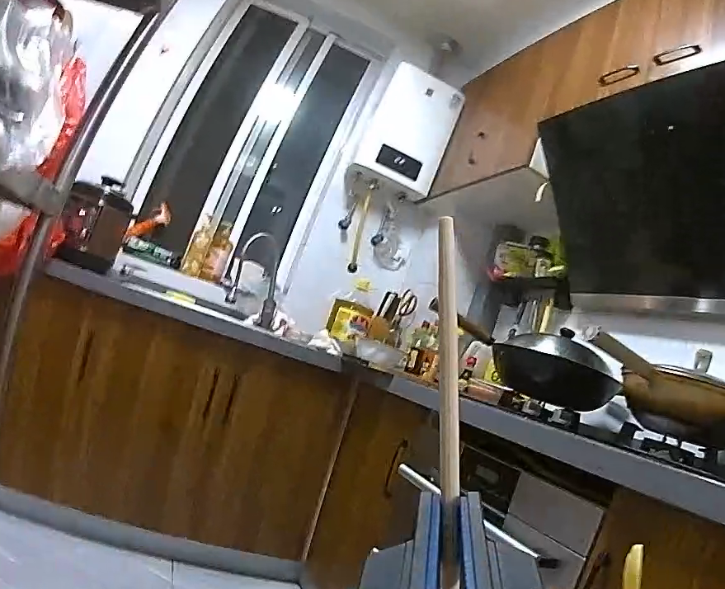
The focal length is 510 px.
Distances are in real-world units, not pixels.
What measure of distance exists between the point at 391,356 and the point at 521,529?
116.4 centimetres

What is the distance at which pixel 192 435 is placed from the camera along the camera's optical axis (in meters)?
1.412

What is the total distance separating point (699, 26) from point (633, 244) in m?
0.658

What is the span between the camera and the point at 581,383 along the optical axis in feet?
3.597

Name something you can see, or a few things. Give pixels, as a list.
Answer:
- chopstick (446, 358)

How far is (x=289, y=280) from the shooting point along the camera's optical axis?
2097 mm

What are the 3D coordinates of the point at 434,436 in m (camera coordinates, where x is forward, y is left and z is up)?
(1.065, -0.154, -0.308)

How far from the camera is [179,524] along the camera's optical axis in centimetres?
138.5

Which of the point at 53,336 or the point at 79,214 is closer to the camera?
the point at 53,336

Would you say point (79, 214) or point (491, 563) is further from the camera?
point (79, 214)

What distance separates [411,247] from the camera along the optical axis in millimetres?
2231

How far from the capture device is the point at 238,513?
4.747 feet

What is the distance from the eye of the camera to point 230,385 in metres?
1.457

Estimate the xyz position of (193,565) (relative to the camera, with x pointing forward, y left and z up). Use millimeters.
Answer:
(1390, 573, -822)

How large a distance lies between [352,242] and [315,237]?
159mm

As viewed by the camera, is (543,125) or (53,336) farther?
(543,125)

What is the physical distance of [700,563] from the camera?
0.421 metres

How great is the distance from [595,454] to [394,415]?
0.708m
